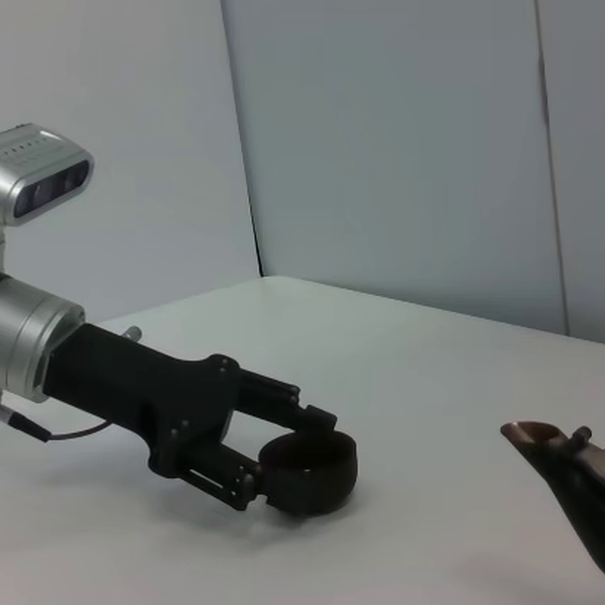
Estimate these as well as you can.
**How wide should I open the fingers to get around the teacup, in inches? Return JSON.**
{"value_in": 1.9}

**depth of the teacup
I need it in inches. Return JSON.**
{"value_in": 17.3}

